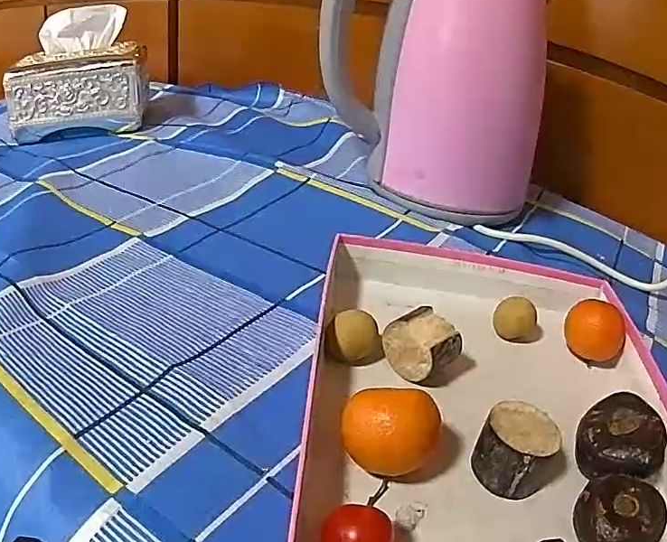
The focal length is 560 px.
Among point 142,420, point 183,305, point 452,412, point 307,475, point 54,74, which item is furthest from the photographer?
point 54,74

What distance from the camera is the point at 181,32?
79.5 cm

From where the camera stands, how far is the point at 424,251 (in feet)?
1.151

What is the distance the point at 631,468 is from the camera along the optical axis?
0.690 ft

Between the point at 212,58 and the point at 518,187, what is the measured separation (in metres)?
0.534

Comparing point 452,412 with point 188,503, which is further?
point 452,412

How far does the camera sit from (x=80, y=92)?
58.4cm

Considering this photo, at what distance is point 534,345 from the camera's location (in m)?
0.323

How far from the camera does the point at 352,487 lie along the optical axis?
8.56 inches

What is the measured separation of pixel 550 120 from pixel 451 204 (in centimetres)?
21.4

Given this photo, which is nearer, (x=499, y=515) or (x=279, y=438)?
(x=499, y=515)

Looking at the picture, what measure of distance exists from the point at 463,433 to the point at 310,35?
0.601 m

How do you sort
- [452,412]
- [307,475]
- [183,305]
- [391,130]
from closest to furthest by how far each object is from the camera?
[307,475]
[452,412]
[183,305]
[391,130]

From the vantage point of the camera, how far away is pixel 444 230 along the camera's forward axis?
1.415 ft

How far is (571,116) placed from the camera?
1.796 ft

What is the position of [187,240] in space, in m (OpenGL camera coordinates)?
(-0.105, 0.024, -0.396)

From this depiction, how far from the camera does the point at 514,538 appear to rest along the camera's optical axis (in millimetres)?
201

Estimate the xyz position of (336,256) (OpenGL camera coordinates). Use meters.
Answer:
(0.002, 0.009, -0.336)

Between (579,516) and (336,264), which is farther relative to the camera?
(336,264)

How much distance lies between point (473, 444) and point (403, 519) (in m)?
0.058

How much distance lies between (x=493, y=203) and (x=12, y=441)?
388 millimetres

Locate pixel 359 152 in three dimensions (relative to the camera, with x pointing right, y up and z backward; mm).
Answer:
(28, 125, -572)

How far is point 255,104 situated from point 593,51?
42.2 centimetres
